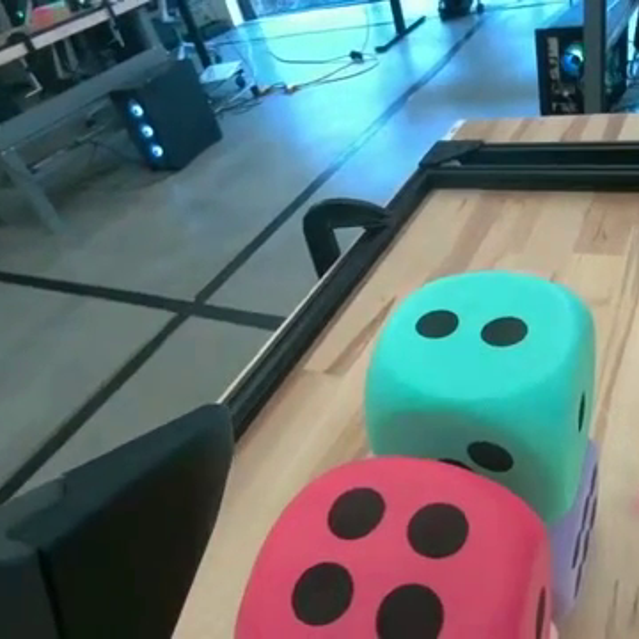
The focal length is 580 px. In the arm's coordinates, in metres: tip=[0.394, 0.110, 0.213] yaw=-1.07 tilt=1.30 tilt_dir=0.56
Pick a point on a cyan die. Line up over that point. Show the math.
Cyan die: pixel (483, 364)
Going straight down, the gripper lands at: (494, 596)
Gap right in the picture: about 0.008 m
Gap up in the picture: about 0.081 m
Picture right, in the arm's axes = (cos(yaw), sin(yaw)) = (cos(-1.07), sin(-1.07)) = (0.480, -0.877)
Picture up, in the arm's axes = (-sin(yaw), cos(yaw)) = (0.877, 0.480)
Move = gap right * picture right + gap up * picture up = 0.008 * (0.480, -0.877) + 0.081 * (0.877, 0.480) = (0.075, 0.032) m
Target = tip + move = (0.394, 0.110) + (0.075, 0.032) = (0.469, 0.142) m
Length of the move = sqrt(0.075^2 + 0.032^2) = 0.082 m
Lined up already (within 0.02 m)? 0.082 >= 0.02, so no
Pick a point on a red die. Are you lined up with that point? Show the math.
Red die: pixel (407, 551)
Going straight down, the gripper lands at: (494, 596)
Gap right in the picture: about -0.022 m
Gap up in the picture: about 0.014 m
Picture right, in the arm's axes = (cos(yaw), sin(yaw)) = (cos(-1.07), sin(-1.07)) = (0.480, -0.877)
Picture up, in the arm's axes = (-sin(yaw), cos(yaw)) = (0.877, 0.480)
Move = gap right * picture right + gap up * picture up = -0.022 * (0.480, -0.877) + 0.014 * (0.877, 0.480) = (0.002, 0.026) m
Target = tip + move = (0.394, 0.110) + (0.002, 0.026) = (0.396, 0.136) m
Length of the move = sqrt(0.002^2 + 0.026^2) = 0.026 m
Lined up (within 0.02 m)? 0.026 >= 0.02, so no
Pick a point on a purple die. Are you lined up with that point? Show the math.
Purple die: pixel (568, 531)
Going straight down, the gripper lands at: (494, 596)
Gap right in the picture: about 0.030 m
Gap up in the picture: about 0.069 m
Picture right, in the arm's axes = (cos(yaw), sin(yaw)) = (cos(-1.07), sin(-1.07)) = (0.480, -0.877)
Picture up, in the arm's axes = (-sin(yaw), cos(yaw)) = (0.877, 0.480)
Move = gap right * picture right + gap up * picture up = 0.030 * (0.480, -0.877) + 0.069 * (0.877, 0.480) = (0.075, 0.007) m
Target = tip + move = (0.394, 0.110) + (0.075, 0.007) = (0.469, 0.117) m
Length of the move = sqrt(0.075^2 + 0.007^2) = 0.075 m
Lined up (within 0.02 m)? 0.075 >= 0.02, so no
